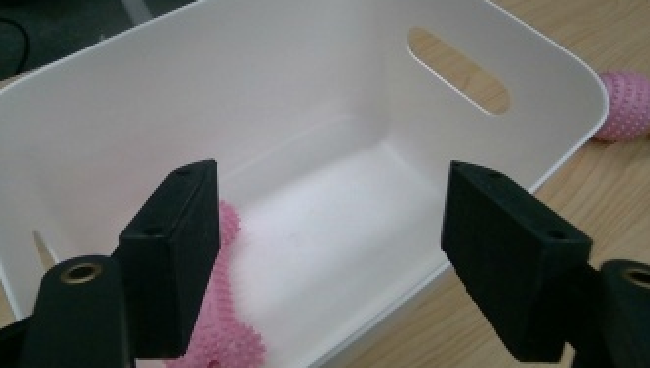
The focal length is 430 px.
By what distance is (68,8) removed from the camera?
54.82 inches

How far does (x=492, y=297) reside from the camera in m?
0.087

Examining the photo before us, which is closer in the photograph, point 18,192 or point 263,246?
point 18,192

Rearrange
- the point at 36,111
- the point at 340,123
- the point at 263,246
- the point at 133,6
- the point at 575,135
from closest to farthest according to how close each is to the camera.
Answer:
the point at 36,111 < the point at 575,135 < the point at 263,246 < the point at 340,123 < the point at 133,6

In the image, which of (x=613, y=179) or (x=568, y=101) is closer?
(x=568, y=101)

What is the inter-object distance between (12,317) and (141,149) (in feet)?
0.460

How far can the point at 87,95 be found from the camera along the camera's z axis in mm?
208

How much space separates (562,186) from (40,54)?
1.484 m

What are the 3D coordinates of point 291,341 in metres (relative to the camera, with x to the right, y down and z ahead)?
(-0.022, 0.098, 0.269)

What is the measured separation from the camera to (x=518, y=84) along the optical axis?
0.813 feet

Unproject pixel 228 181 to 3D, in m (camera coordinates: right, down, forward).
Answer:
(-0.075, -0.002, 0.326)

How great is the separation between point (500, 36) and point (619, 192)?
0.199m

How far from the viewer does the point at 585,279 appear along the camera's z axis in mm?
73

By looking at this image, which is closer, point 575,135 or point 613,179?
point 575,135

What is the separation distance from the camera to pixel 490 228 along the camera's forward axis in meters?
0.087

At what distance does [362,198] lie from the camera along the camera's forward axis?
0.330 meters

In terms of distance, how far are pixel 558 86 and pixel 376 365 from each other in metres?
0.191

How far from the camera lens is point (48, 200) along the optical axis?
0.726 feet

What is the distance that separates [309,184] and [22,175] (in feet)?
0.625

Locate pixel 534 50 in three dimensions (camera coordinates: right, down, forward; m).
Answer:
(0.109, -0.070, 0.230)

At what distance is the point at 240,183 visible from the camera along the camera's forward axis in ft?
1.069

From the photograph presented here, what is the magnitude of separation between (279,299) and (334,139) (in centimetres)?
14.0

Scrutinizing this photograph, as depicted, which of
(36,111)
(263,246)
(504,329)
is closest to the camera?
(504,329)
